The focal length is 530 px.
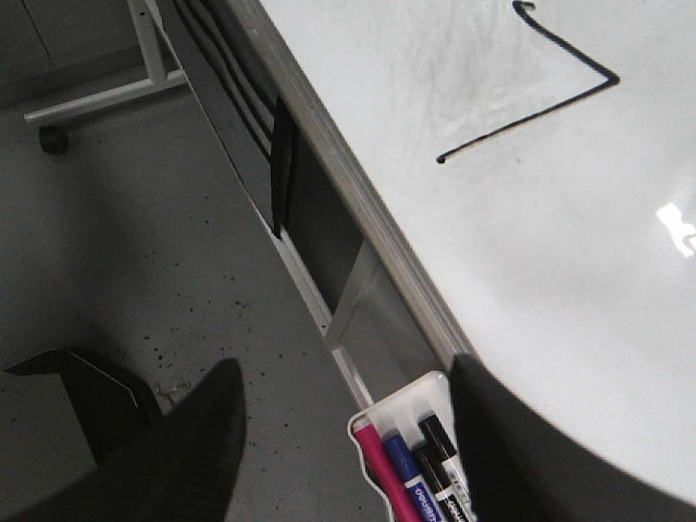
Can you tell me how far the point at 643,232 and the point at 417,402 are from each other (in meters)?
0.23

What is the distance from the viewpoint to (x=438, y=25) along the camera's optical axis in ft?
0.86

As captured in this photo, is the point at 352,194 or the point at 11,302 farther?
the point at 11,302

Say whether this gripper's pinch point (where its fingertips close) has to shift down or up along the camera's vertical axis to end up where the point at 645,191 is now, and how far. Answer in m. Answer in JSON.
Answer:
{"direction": "up", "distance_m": 0.055}

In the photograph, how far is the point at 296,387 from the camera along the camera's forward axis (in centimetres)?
105.7

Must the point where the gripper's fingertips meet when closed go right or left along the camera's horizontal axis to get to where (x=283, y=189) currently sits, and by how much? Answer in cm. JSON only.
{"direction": "left", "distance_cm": 7.8}

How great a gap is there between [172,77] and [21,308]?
594 millimetres

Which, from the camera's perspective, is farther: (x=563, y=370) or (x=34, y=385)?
(x=34, y=385)

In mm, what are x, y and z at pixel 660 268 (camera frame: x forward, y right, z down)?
(212, 122, 7)

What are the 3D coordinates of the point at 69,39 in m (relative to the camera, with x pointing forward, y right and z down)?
(1.137, -0.600, -0.444)

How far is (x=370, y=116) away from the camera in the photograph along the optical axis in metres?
0.29

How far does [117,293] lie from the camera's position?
1.09m

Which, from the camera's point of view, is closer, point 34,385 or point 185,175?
point 34,385

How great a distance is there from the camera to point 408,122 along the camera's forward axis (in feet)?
0.90

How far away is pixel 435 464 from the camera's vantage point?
38.5 cm

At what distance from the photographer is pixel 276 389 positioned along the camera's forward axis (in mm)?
1050

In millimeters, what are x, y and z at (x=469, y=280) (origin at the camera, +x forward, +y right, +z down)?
(260, 57, 15)

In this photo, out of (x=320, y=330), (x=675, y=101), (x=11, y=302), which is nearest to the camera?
(x=675, y=101)

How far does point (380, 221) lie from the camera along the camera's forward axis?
0.939ft

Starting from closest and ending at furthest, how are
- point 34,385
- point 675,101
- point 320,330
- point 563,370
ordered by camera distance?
point 675,101, point 563,370, point 320,330, point 34,385

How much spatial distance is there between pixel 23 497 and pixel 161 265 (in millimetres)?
577

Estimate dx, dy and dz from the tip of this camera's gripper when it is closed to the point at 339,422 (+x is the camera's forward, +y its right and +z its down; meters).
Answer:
(0.924, -0.026, 0.305)

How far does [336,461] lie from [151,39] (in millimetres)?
927

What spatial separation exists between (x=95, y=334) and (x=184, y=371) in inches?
7.46

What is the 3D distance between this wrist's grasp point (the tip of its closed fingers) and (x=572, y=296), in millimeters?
149

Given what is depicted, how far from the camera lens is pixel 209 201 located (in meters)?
1.20

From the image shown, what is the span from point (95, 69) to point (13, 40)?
0.17m
